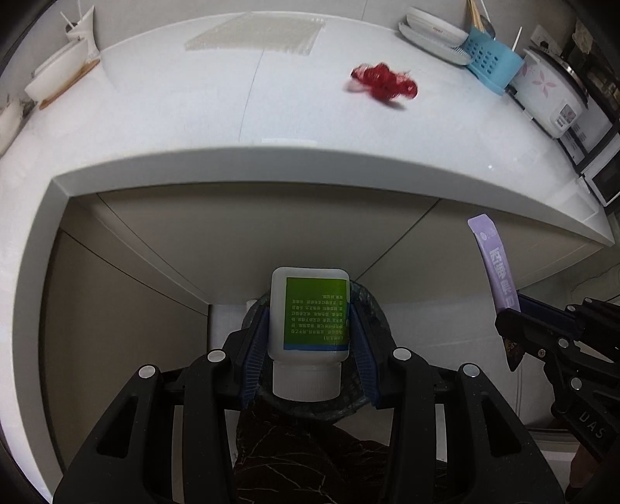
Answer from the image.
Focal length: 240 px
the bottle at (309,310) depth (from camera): 11 cm
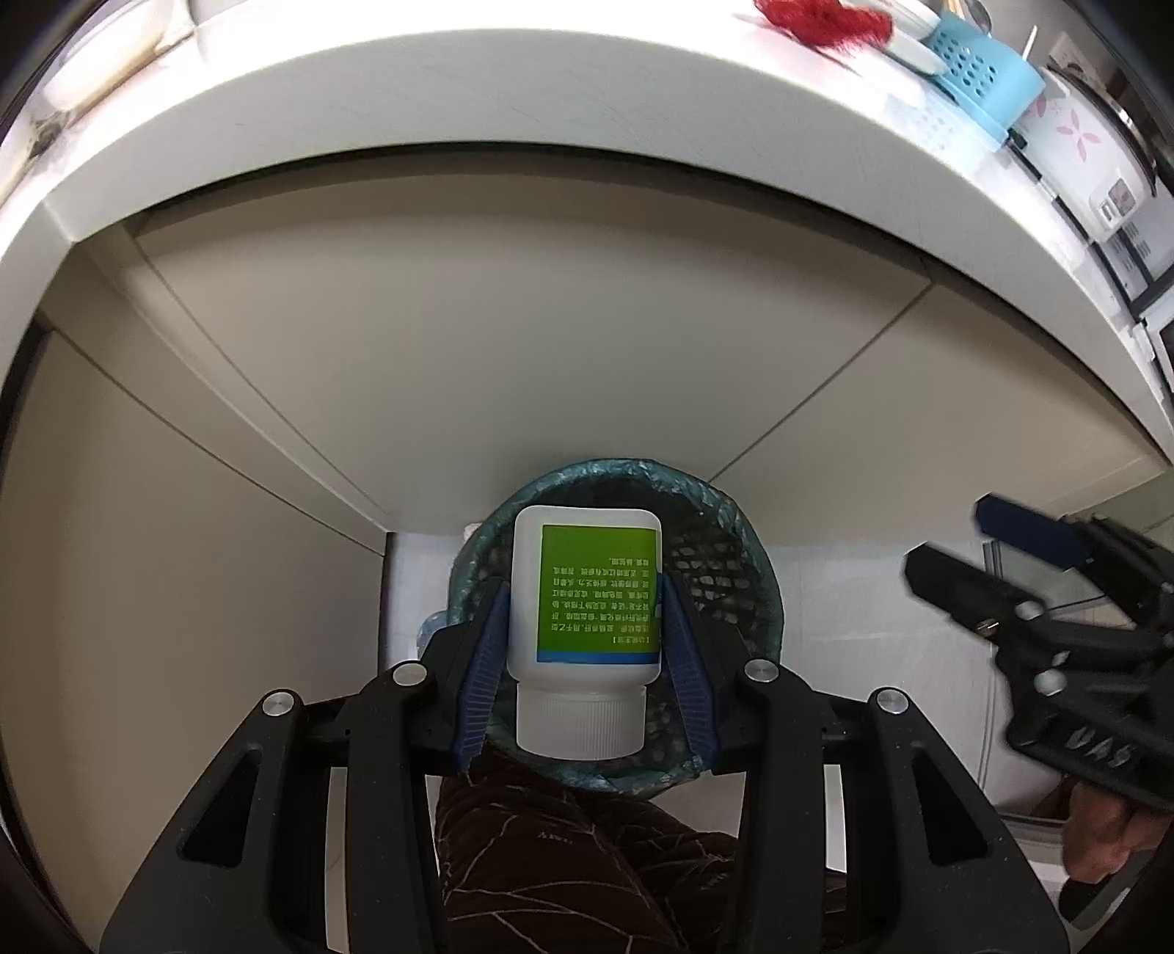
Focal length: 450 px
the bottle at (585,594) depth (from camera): 11 cm
